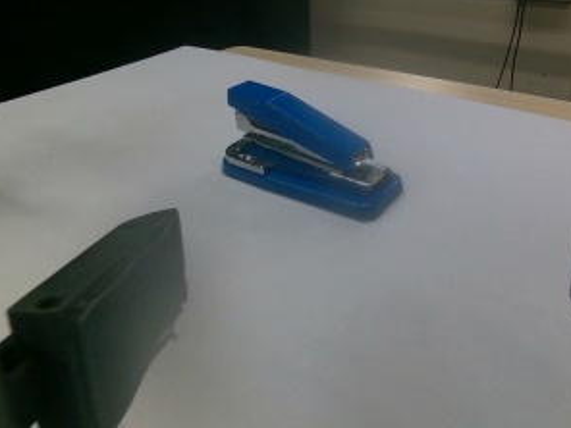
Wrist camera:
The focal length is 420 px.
Any idea how wide the stapler seen at (299, 157) is, in m? Leave out the unit.
0.058

